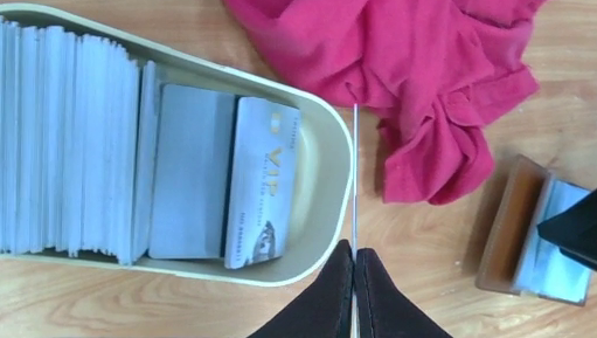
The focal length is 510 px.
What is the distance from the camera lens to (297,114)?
27.5 centimetres

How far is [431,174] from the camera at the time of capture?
307mm

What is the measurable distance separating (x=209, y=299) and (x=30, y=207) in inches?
4.85

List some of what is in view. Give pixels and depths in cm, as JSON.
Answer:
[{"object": "credit cards", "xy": [54, 161], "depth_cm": 20.5}]

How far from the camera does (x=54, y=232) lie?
0.682ft

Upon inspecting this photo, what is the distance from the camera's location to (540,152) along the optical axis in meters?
0.400

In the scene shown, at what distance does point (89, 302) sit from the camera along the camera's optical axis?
0.271m

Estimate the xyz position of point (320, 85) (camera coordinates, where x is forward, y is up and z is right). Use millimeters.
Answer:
(275, 45, 13)

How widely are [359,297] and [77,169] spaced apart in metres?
0.150

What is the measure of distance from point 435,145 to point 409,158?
0.071ft

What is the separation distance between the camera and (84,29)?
0.225 m

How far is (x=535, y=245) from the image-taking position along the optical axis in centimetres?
37.2

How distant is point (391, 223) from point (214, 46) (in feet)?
0.535

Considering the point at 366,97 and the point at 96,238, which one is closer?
the point at 96,238

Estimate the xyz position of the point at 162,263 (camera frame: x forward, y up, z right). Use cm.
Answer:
(25.3, -4.6, -6.5)

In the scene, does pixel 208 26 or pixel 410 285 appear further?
pixel 410 285

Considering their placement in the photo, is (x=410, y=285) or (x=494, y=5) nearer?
(x=494, y=5)

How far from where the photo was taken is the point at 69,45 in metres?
0.204
